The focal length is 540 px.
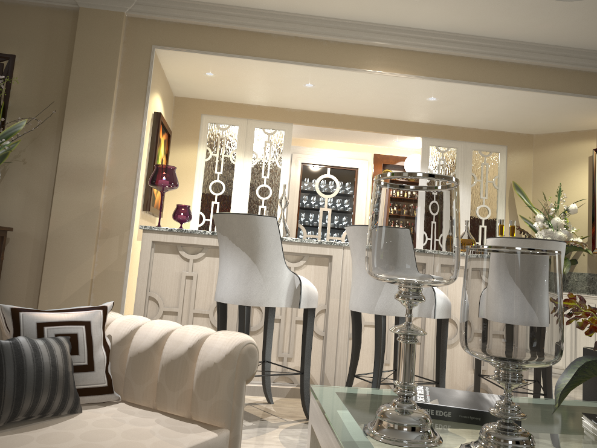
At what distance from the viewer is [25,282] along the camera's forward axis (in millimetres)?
3305

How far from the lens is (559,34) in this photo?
353 centimetres

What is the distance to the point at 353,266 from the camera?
8.70 feet

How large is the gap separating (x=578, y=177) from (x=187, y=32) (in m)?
3.46

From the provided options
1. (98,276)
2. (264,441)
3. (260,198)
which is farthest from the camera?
(260,198)

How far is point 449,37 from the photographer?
3.65 meters

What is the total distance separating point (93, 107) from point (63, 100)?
22 cm

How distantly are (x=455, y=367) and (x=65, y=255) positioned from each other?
2.41m

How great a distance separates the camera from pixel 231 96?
4428 millimetres

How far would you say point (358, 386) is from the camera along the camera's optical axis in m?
3.07

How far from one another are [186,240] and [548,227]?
3.18 meters

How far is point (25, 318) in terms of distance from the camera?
1317mm

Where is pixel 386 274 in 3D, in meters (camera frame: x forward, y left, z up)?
(1.39, -0.23, -0.13)

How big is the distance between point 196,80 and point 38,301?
6.37ft

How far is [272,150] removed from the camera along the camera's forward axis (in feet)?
15.2

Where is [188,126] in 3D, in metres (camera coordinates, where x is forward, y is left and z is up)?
(4.54, 0.94, 0.83)

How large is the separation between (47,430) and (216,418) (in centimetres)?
36

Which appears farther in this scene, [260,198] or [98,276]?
[260,198]

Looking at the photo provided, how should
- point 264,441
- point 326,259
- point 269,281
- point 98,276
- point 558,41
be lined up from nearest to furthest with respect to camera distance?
1. point 264,441
2. point 269,281
3. point 326,259
4. point 98,276
5. point 558,41

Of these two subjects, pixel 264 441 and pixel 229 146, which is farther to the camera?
pixel 229 146

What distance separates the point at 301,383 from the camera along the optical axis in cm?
259

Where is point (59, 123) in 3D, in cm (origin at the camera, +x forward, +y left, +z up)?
(338, 153, 64)

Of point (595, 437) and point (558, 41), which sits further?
point (558, 41)
